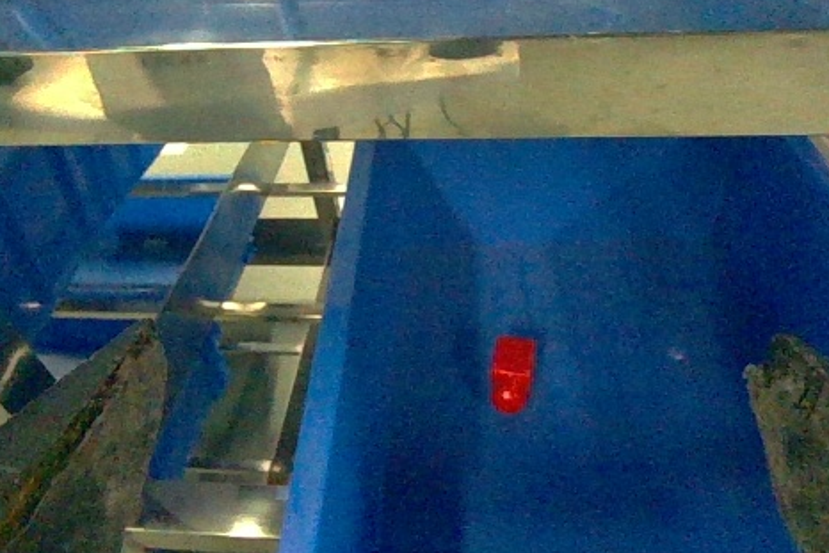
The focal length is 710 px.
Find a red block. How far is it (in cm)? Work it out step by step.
Pixel: (511, 370)
Opposite edges: (507, 414), (515, 336)
Apparent size = √((515 - 507)² + (414 - 336)²) = 78 px
Physical size ≈ 6.2 cm
Depth = focal length × physical size / apparent size = 710 × 6.2 / 78 = 56.4 cm
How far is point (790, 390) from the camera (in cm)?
9.0
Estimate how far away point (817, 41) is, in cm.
17.8
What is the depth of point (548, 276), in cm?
69.0
